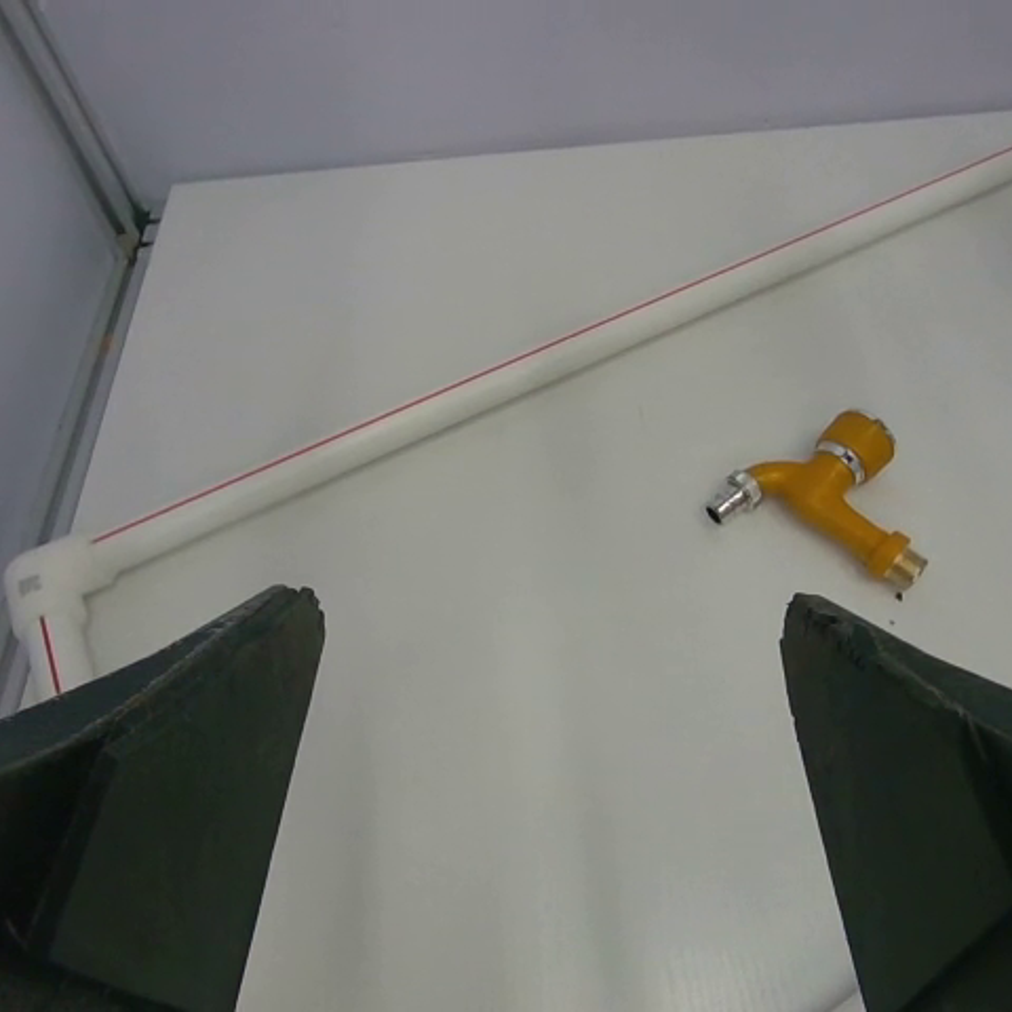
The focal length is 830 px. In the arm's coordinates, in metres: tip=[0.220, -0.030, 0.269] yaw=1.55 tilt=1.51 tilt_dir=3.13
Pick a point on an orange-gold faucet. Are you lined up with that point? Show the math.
Orange-gold faucet: at (852, 452)
Where the gripper would land if lowered vertically: (580, 901)
Offset right in the image ≈ 0.154 m
Offset up in the image ≈ 0.217 m
Image right, in the arm's axes = (cos(yaw), sin(yaw)) = (cos(1.55), sin(1.55)) = (0.021, 1.000)
Image up, in the arm's axes = (-sin(yaw), cos(yaw)) = (-1.000, 0.021)
Move = offset right * image right + offset up * image up = 0.154 * (0.021, 1.000) + 0.217 * (-1.000, 0.021) = (-0.214, 0.159) m
New position = tip + move = (0.220, -0.030) + (-0.214, 0.159) = (0.006, 0.129) m
Length of the move = sqrt((-0.214)^2 + 0.159^2) = 0.267 m
Lined up (within 0.02 m)? 0.267 >= 0.02, so no
